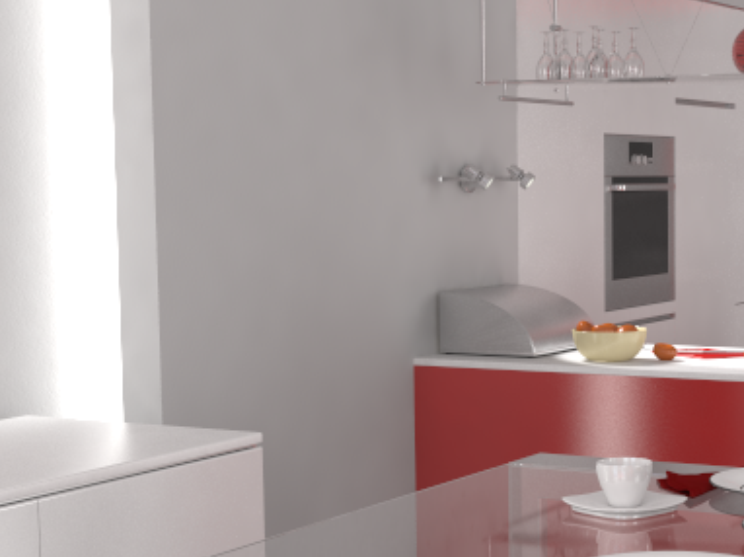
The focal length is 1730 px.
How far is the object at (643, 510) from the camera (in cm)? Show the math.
Edges: (565, 504), (687, 501)
Physical size ≈ 13.7 cm
Size in the image = √((687 - 565)² + (504 - 501)²) = 122 px
Distance from the camera = focal length · physical size / size in the image = 1730 · 13.7 / 122 = 194.3 cm
